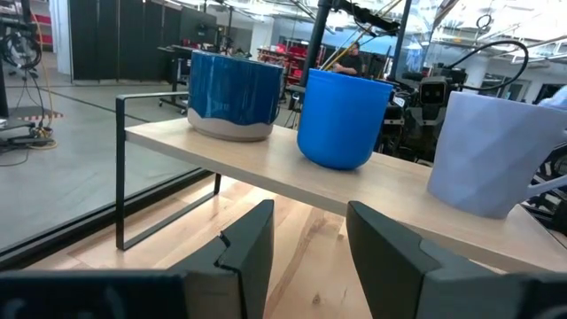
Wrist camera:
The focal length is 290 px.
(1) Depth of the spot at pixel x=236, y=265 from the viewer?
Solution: 0.06m
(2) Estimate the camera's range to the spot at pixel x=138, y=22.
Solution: 3.43m
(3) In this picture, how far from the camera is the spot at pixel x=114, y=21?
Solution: 3.28m
